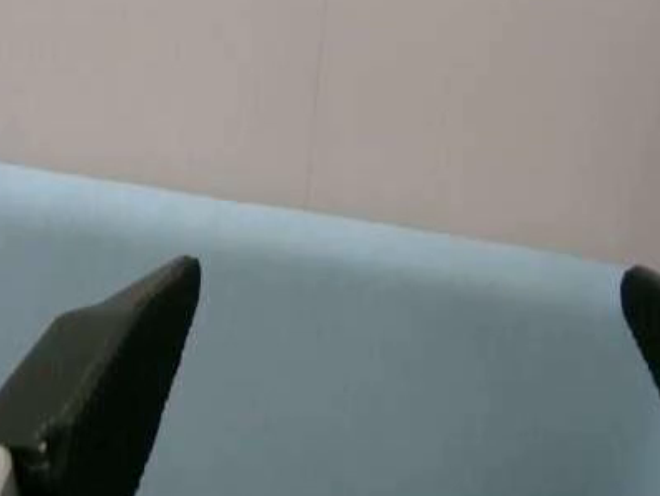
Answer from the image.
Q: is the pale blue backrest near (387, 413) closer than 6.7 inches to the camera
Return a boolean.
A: false
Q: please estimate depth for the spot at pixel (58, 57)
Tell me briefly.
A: Maybe 15.6 inches.
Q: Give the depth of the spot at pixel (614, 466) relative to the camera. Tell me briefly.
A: I'd estimate 14.5 inches.
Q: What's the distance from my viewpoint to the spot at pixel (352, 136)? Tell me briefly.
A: Looks like 16.3 inches.
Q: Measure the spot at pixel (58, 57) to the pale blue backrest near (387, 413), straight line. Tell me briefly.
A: roughly 11.7 inches
